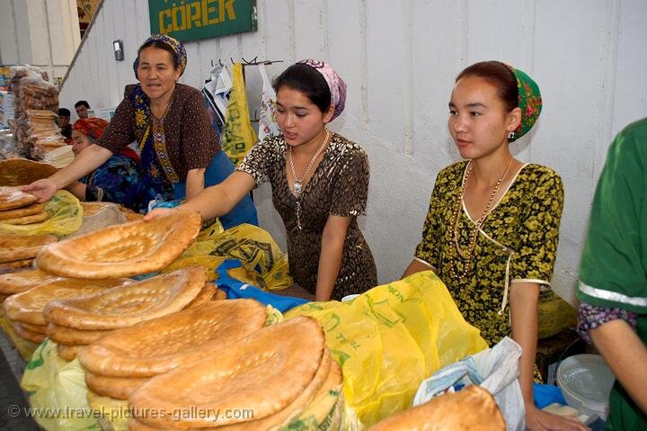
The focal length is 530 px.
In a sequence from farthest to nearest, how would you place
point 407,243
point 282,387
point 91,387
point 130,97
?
1. point 407,243
2. point 130,97
3. point 91,387
4. point 282,387

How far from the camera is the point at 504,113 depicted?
1.77m

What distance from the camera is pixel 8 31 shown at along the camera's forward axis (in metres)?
11.4

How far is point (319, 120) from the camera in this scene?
2.19 metres

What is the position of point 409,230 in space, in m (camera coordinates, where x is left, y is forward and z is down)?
(-0.57, 3.54, 0.10)

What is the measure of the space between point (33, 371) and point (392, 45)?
2856 mm

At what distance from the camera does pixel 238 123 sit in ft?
14.0

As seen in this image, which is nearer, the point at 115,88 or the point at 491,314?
the point at 491,314

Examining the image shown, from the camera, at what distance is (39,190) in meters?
2.45

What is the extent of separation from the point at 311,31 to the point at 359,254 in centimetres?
227

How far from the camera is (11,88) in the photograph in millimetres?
7215

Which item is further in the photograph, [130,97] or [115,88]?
[115,88]

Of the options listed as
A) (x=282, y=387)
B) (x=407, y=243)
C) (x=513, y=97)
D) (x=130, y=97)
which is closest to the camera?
(x=282, y=387)

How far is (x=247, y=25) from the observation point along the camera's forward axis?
4.59 metres

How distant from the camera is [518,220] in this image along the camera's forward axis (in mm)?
1753

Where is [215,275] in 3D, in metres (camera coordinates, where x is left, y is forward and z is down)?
(0.40, 1.96, 0.22)

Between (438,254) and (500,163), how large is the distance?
16.3 inches

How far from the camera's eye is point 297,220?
2.39 metres

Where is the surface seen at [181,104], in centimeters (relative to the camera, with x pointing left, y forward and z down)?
(77, 289, -60)

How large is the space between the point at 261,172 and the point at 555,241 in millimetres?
1269

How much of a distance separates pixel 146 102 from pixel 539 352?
2.42 meters

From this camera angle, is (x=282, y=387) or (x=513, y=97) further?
(x=513, y=97)

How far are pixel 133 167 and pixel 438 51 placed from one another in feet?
6.75
